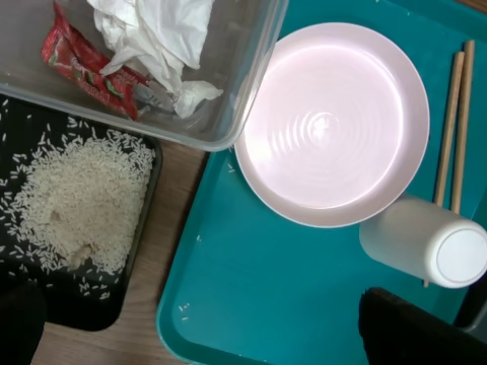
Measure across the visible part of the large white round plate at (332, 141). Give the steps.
Real size: about 18.9 cm
Edges: (300, 222), (377, 32)
Apparent size = sqrt((377 - 300)^2 + (222 - 32)^2) = 205 px
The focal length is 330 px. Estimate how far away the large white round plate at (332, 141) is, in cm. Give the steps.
Distance = focal length * real size / apparent size = 330 * 18.9 / 205 = 30.4 cm
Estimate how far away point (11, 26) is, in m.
0.289
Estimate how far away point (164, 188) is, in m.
0.320
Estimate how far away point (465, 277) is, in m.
0.260
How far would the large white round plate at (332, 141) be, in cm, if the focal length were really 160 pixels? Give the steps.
Distance = focal length * real size / apparent size = 160 * 18.9 / 205 = 14.8 cm
